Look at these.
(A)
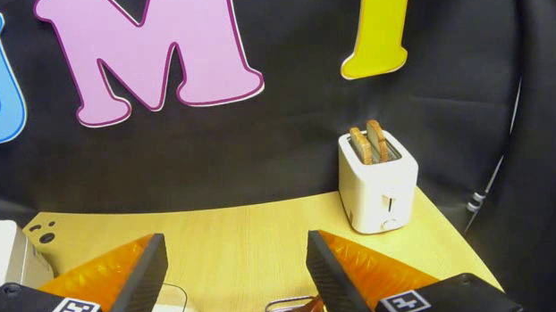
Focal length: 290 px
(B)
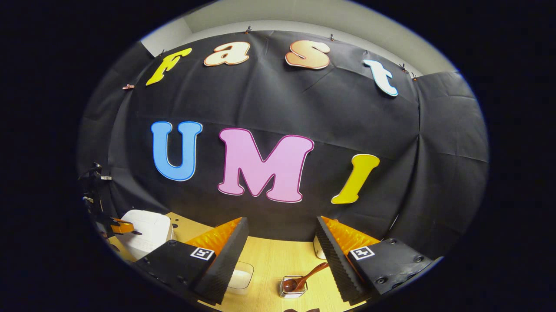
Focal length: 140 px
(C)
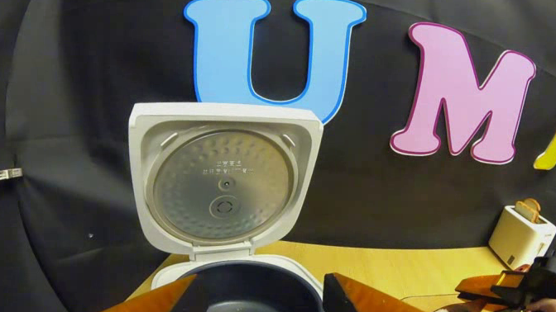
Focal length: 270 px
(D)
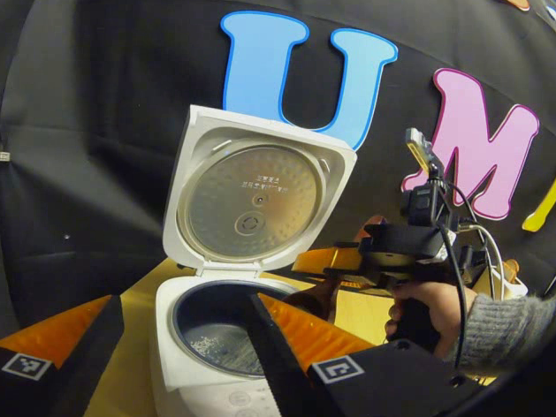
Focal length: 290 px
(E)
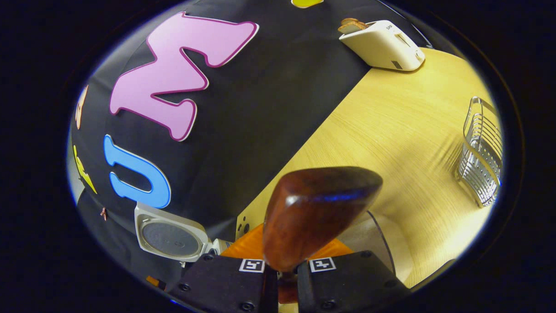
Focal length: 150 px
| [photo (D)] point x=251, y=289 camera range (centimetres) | 42.2 |
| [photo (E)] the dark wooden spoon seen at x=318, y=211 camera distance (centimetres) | 4.3 |
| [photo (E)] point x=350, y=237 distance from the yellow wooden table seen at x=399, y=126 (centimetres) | 24.6 |
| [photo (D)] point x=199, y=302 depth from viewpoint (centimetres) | 36.7 |
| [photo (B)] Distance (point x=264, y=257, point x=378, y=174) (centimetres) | 69.3 |
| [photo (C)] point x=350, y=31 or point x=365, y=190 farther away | point x=365, y=190 |
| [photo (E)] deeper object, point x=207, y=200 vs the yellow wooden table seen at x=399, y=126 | point x=207, y=200 |
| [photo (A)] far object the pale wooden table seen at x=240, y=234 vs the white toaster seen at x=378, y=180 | pale wooden table |
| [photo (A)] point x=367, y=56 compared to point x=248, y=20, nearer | point x=248, y=20 |
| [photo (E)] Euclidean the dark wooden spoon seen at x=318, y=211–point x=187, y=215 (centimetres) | 65.1 |
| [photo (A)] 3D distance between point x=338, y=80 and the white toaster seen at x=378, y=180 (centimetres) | 22.0 |
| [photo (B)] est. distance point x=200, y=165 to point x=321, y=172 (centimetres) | 49.3 |
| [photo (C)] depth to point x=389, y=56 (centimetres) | 42.3 |
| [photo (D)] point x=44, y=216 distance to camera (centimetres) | 52.4 |
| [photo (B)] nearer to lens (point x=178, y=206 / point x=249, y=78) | point x=249, y=78 |
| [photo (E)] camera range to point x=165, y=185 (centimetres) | 35.8 |
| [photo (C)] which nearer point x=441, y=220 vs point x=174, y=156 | point x=174, y=156 |
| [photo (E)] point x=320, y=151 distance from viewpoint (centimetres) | 39.8 |
